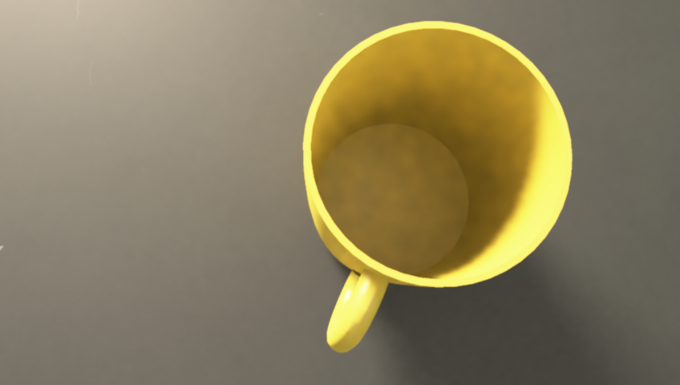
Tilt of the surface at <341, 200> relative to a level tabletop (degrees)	0°
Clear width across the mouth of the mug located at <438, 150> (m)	0.083 meters
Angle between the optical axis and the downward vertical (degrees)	9°
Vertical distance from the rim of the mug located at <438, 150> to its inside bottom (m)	0.113 meters
